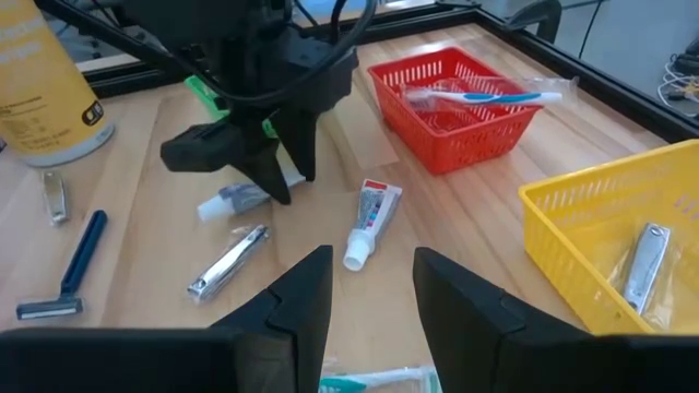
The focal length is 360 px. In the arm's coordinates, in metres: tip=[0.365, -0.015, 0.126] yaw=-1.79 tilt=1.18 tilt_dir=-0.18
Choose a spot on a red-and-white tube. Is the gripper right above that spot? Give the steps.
Red-and-white tube: pixel (369, 218)
Going straight down, the gripper lands: below the picture
Error right in the picture ≈ -0.006 m
Error up in the picture ≈ 0.131 m
Picture right, in the arm's axes = (cos(yaw), sin(yaw)) = (cos(-1.79), sin(-1.79)) = (-0.217, -0.976)
Picture up, in the arm's axes = (-sin(yaw), cos(yaw)) = (0.976, -0.217)
Move = error right · picture right + error up · picture up = -0.006 · (-0.217, -0.976) + 0.131 · (0.976, -0.217) = (0.129, -0.023) m
New position = tip + move = (0.365, -0.015) + (0.129, -0.023) = (0.494, -0.038) m
Length of the move = √(0.129² + (-0.023)²) = 0.131 m
Lined up (within 0.02 m)? 0.131 ≥ 0.02, so no
